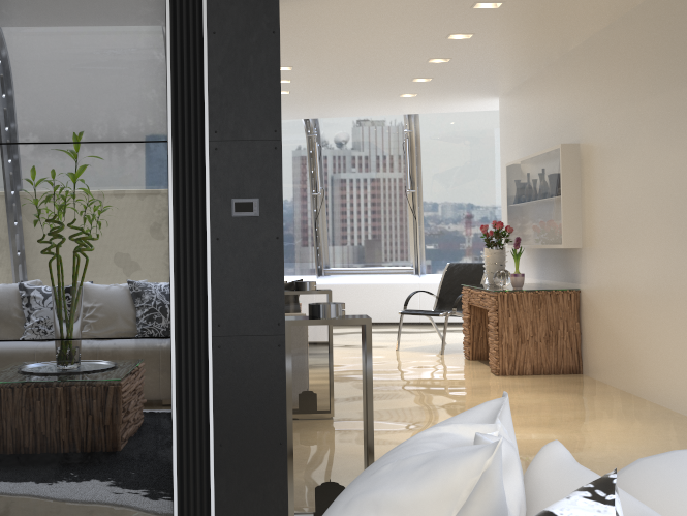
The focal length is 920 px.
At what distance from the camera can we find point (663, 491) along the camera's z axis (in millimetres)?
1284

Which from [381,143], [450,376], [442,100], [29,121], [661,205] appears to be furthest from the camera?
[381,143]

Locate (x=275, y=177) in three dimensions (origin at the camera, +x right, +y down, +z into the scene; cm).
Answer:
(-27, -32, 364)

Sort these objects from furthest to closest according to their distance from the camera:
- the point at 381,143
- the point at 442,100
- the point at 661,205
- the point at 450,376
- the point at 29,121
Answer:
the point at 381,143 → the point at 442,100 → the point at 450,376 → the point at 661,205 → the point at 29,121

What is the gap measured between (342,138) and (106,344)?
10.1 meters

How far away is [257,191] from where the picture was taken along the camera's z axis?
3.63 meters

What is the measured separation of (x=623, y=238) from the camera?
7206mm

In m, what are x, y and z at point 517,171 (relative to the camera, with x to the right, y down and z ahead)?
(1.80, -0.90, 9.59)

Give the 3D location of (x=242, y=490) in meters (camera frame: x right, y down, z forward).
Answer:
(-0.40, 0.92, 3.64)

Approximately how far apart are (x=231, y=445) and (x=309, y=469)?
1.09ft

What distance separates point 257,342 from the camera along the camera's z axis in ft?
11.9

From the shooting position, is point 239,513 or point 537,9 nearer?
point 239,513

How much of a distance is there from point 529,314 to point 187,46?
527 cm

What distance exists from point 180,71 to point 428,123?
9.80 m

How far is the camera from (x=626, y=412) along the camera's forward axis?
638cm

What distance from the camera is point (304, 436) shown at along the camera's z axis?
12.2 feet

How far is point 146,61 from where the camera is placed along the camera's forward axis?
3.59 meters

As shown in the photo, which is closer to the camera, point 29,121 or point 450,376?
point 29,121

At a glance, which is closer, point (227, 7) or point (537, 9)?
point (227, 7)

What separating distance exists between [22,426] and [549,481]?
2763mm

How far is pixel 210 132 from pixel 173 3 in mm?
540

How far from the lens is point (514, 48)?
322 inches

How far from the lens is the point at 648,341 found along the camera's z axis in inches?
267
